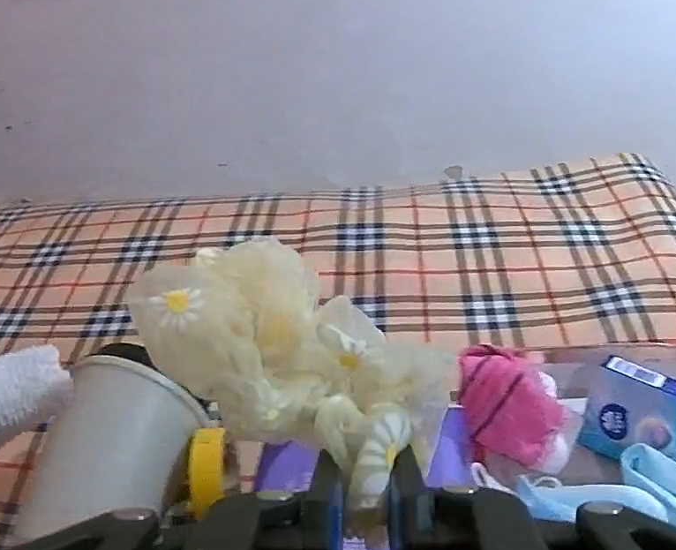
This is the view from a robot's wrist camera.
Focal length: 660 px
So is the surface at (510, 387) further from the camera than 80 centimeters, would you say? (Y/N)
N.
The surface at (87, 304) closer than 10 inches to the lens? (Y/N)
N.
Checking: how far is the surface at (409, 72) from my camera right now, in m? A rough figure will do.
Close to 1.00 meters.
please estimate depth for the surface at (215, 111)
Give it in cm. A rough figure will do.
Approximately 107 centimeters.
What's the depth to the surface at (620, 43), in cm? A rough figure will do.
Estimated at 93 centimeters.
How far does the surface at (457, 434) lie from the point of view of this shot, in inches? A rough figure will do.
It's roughly 12 inches from the lens.
